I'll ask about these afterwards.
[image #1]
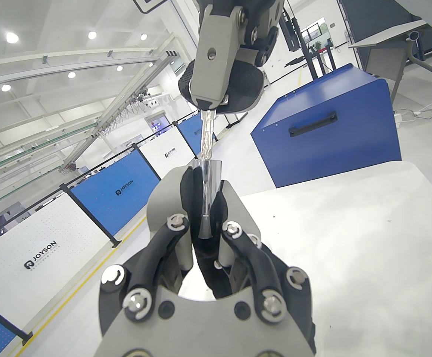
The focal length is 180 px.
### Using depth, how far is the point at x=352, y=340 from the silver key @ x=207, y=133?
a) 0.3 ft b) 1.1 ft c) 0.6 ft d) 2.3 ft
b

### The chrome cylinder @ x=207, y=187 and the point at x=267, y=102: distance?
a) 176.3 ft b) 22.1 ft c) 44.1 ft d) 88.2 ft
b

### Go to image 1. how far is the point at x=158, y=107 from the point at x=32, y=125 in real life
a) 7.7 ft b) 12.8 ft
b

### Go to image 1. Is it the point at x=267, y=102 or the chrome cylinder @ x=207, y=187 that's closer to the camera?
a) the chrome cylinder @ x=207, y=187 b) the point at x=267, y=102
a

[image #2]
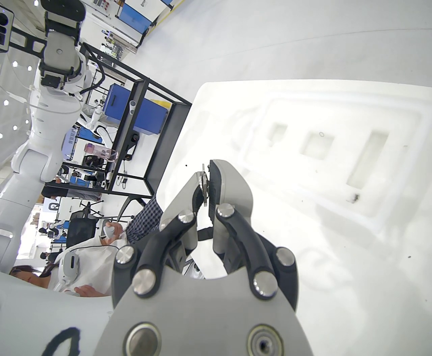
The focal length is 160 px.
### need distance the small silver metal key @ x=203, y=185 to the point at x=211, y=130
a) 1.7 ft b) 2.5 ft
a

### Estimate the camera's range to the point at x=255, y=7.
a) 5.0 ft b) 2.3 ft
a

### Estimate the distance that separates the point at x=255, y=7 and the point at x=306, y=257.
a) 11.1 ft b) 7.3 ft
b

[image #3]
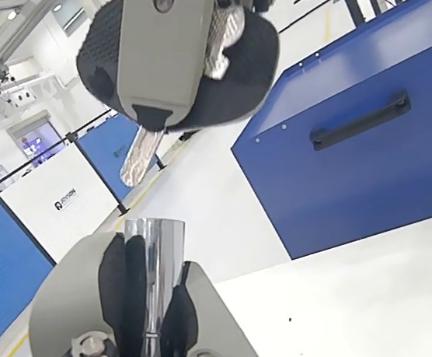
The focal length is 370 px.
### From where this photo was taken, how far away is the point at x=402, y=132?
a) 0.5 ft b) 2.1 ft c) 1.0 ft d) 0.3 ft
b

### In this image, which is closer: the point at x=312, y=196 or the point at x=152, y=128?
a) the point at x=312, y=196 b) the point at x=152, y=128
b

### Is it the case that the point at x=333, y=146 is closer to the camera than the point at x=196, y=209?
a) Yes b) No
a

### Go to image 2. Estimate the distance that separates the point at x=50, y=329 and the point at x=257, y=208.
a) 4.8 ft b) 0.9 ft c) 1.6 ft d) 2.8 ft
c

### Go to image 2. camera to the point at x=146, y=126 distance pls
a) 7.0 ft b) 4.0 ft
a

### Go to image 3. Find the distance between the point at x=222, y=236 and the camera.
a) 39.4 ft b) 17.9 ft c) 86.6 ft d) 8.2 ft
d

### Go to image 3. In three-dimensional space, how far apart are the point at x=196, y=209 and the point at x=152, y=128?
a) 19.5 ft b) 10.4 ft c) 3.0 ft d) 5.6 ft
b

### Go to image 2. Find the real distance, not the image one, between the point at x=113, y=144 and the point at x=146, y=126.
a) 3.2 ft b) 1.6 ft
a

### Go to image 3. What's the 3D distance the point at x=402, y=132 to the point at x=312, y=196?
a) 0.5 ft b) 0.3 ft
a

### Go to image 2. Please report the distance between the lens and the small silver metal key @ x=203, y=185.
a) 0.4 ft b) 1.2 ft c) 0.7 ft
a

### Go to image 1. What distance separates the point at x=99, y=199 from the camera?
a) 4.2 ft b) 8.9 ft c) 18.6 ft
b

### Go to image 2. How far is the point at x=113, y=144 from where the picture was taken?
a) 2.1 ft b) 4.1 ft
b

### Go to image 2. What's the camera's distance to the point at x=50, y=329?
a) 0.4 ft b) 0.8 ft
b

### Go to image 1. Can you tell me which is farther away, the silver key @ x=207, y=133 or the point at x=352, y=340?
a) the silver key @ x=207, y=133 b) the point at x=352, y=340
b

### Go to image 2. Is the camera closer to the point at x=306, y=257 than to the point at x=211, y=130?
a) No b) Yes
b

